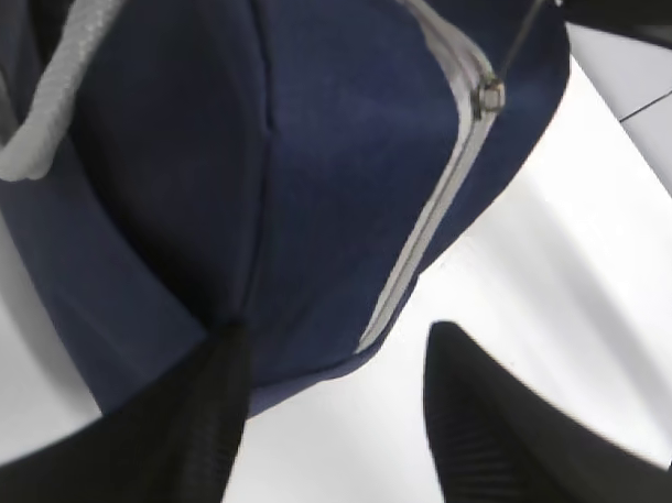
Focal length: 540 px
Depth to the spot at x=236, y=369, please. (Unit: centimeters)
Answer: 10.4cm.
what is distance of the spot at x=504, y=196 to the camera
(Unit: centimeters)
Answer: I'd estimate 50.4cm.
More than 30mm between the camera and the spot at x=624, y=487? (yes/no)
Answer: Yes.
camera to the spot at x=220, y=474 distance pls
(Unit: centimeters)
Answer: Estimated at 10.0cm.
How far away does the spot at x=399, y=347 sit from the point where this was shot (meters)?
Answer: It's about 0.384m away.
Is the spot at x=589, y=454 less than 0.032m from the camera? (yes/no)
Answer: No.
